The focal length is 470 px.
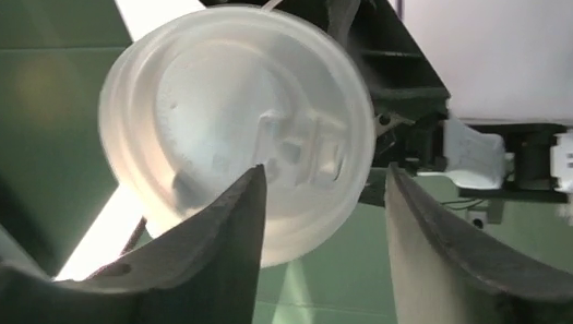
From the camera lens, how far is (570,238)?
3.404ft

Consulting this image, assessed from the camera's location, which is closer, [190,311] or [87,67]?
[190,311]

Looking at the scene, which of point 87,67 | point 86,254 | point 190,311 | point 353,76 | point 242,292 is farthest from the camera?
point 87,67

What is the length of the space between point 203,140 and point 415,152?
0.831 feet

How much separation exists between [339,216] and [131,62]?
3.24 inches

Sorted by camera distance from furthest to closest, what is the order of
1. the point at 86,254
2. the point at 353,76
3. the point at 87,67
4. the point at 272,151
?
the point at 87,67
the point at 86,254
the point at 272,151
the point at 353,76

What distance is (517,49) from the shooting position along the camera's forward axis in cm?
64.8

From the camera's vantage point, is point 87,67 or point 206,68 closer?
point 206,68

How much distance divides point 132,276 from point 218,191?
98 millimetres

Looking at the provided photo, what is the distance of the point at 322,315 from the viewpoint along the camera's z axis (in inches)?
62.81

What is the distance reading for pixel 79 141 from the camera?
1558 mm

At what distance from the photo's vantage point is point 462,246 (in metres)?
0.084

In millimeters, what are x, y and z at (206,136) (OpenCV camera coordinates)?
(-27, -9, 165)

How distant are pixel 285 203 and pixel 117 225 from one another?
68.5 centimetres

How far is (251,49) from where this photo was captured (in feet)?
0.487

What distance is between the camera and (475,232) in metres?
0.092

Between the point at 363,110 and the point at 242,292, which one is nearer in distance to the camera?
the point at 242,292

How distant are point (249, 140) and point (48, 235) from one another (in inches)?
83.09

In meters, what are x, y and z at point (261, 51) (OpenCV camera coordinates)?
(-0.008, -0.035, 0.148)

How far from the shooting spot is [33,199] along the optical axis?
6.109ft

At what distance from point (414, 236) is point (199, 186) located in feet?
0.294

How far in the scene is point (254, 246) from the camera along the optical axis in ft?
0.426

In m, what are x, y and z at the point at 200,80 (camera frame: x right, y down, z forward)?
(-0.028, -0.027, 0.157)
